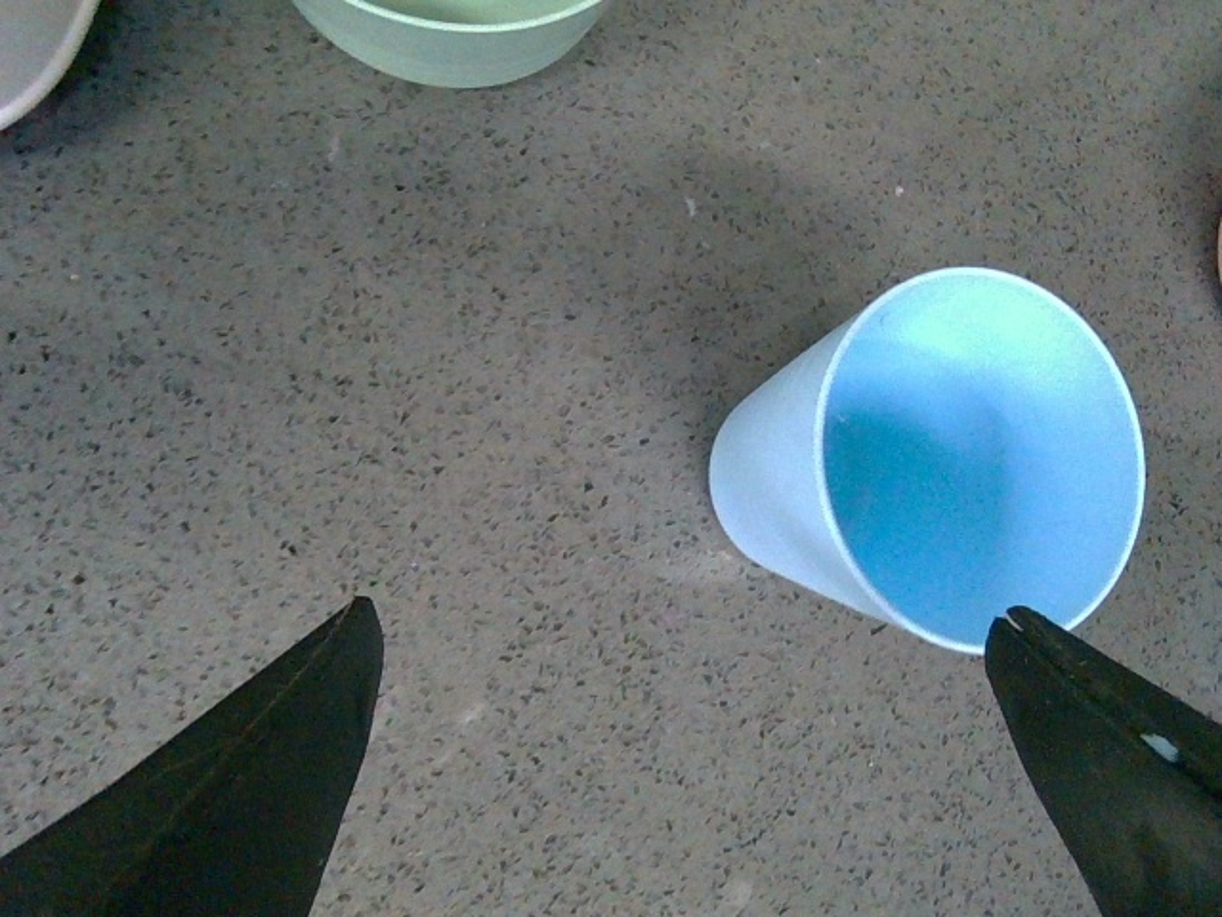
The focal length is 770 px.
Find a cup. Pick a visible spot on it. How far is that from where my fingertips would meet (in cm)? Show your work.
Where the fingertips would meet: at (677, 630), depth ≈ 10.2 cm
Cup: at (940, 469), depth ≈ 20.3 cm
Forward = object depth - fingertip depth = 20.3 - 10.2 = 10.1 cm
Right of the fingertips ≈ 7.9 cm
Down from the fingertips ≈ -2.1 cm
Distance = √(forward² + right² + down²) = √(10.1² + 7.9² + (-2.1)²) = 13.0 cm
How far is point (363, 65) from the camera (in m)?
0.210
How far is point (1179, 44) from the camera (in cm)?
29.1
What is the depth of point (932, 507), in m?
0.203
